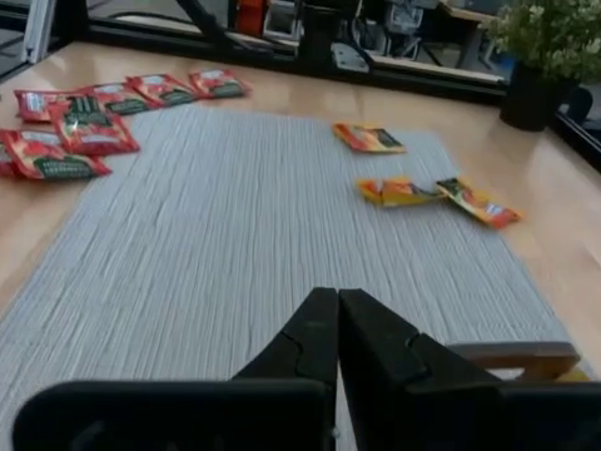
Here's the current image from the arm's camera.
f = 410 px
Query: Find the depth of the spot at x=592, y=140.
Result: It's about 53.0 cm away.
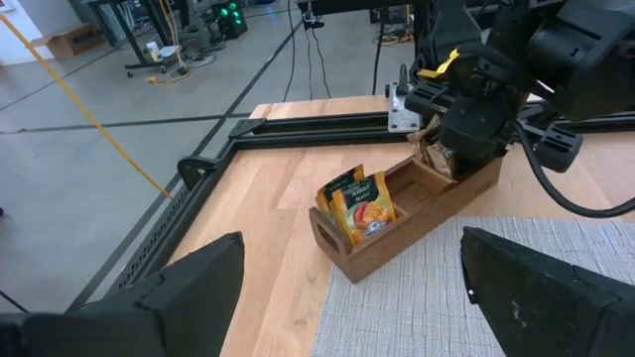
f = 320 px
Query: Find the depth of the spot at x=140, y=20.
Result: It's about 446.8 cm away.
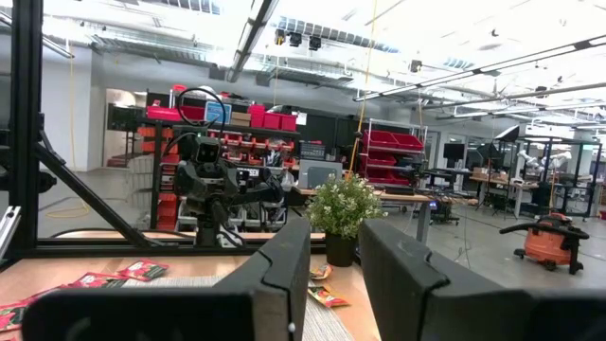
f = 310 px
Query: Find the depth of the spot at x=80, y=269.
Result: It's about 57.9 cm away.
